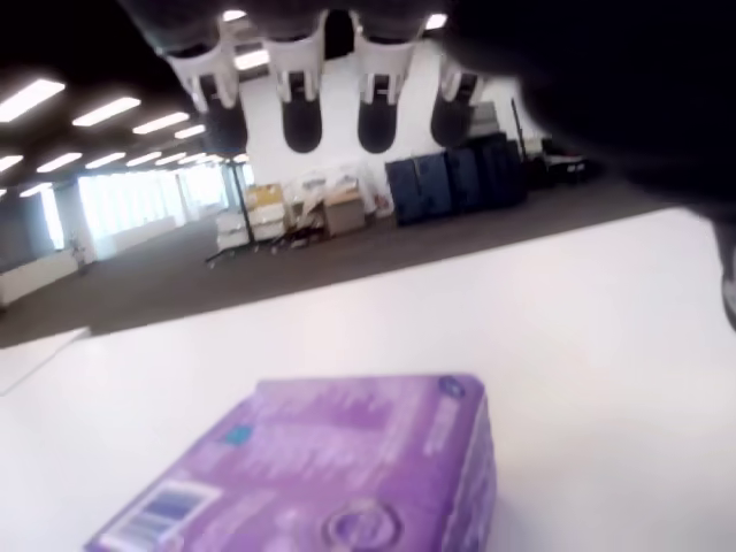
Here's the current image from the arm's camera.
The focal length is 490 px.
**How far from the surface at <385, 409> is the surface at <457, 422>? Reply in plain English.**
The segment joining the surface at <457, 422> and the surface at <385, 409> has a length of 0.9 inches.

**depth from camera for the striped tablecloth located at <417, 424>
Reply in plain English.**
I can't find the striped tablecloth in this picture.

**What's the range from the camera to the pack located at <335, 470>? Reply in plain English.**
The distance from the camera to the pack located at <335, 470> is 4.6 inches.

